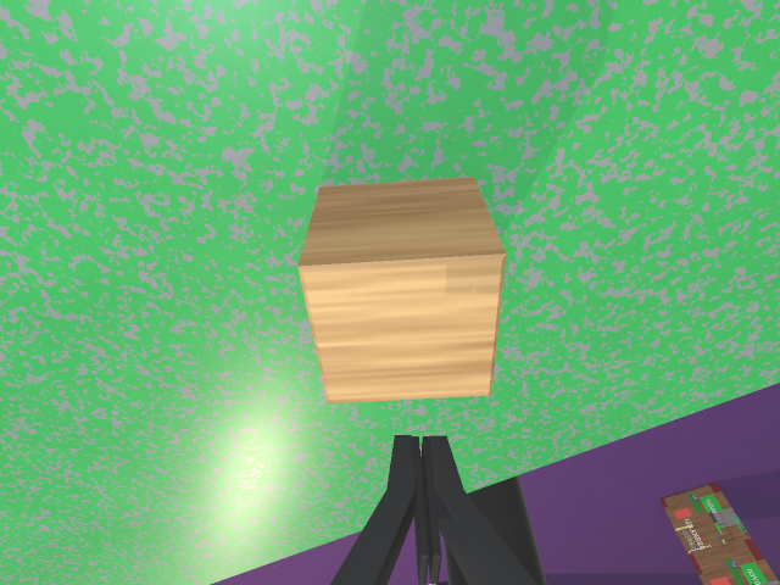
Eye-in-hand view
[request] For the next grasp on the point at (51, 518), shift left or shift right?
[reply] left
[request] Relative to the gripper, where exactly is the cube: left/right, above/below, ahead/behind (mm)? Roughly is fine. Say it as you would aloud.
[reply] four millimetres left, thirty-six millimetres up and eighteen millimetres forward
[request] Tell me how much farther the gripper must advance to line up with the point at (395, 131). [mm] Roughly is fine. Say it as you would aloud.
[reply] sixty-five millimetres
[request] lateral offset of the point at (329, 151) from the gripper fingers (mm)? Roughly is fine. Say it as you would aloud.
[reply] twenty-six millimetres left
[request] How far must I translate sideways so my jaws align with the point at (395, 131) (mm)? Roughly is fine. Say it as you would aloud.
[reply] five millimetres left
[request] Estimate how much forward motion is left before the fingertips come level with the point at (51, 518). [mm] Roughly is fine. Say it as you would aloud.
[reply] eighty-seven millimetres
